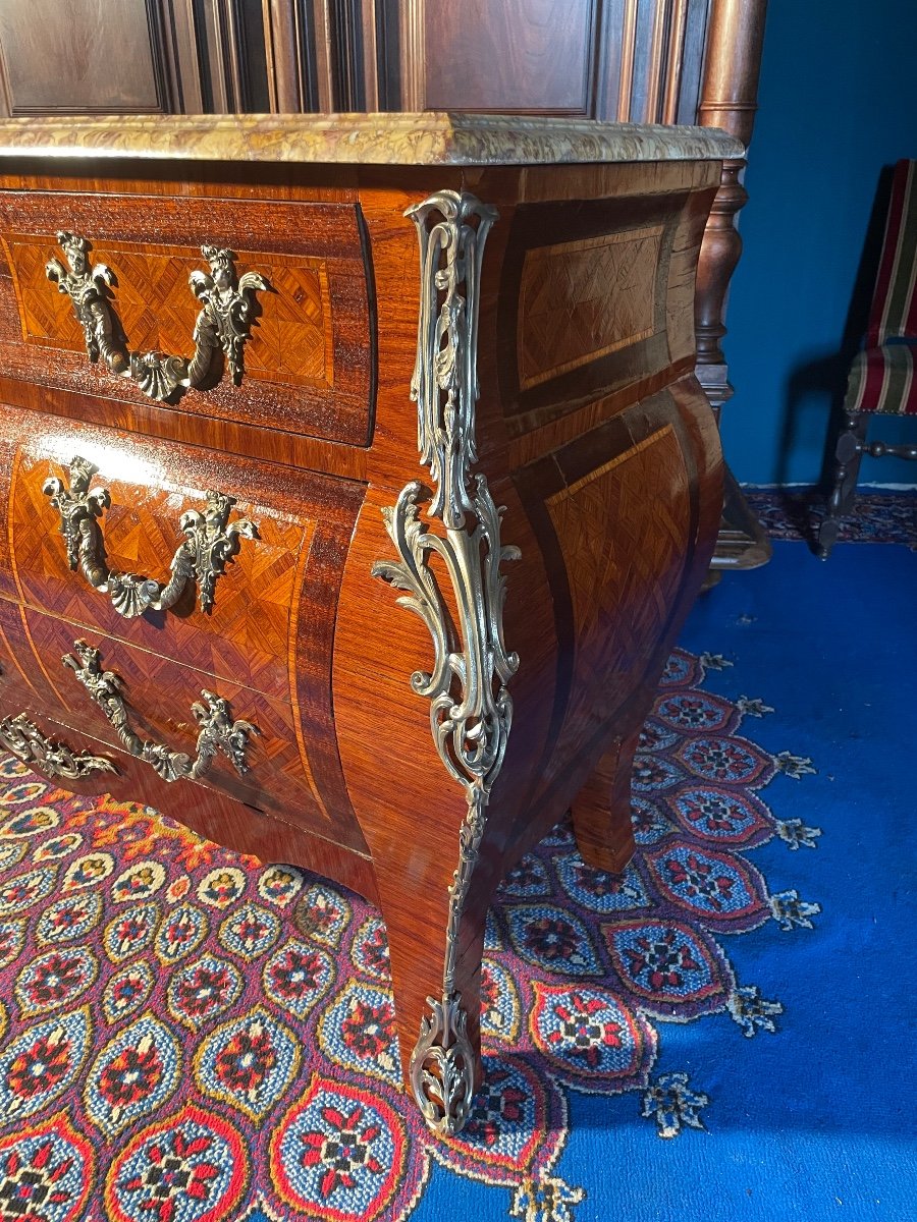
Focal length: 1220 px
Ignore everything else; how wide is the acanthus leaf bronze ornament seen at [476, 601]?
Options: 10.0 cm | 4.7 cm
10.0 cm
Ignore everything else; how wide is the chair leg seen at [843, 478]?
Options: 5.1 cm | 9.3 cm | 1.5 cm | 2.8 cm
5.1 cm
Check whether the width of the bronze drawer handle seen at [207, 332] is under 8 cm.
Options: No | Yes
No
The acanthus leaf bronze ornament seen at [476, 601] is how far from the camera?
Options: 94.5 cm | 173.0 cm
94.5 cm
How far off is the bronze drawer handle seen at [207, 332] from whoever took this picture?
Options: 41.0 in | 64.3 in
41.0 in
